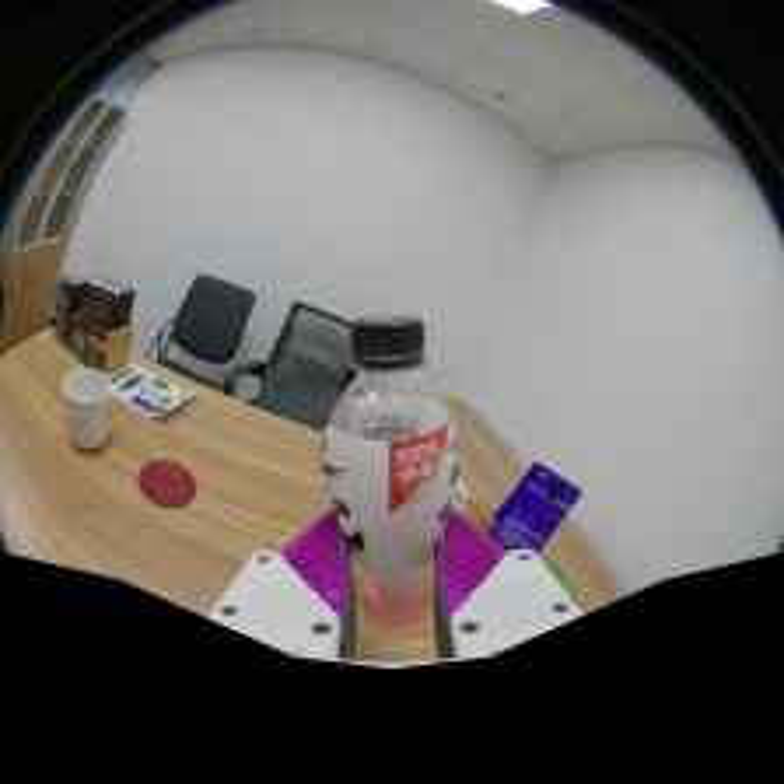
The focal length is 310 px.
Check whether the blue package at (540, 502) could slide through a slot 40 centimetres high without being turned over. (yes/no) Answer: yes
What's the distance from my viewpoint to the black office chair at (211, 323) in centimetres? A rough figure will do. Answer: about 126 centimetres
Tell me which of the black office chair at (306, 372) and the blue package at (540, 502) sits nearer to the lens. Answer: the blue package
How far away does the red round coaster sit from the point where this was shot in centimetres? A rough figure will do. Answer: about 31 centimetres
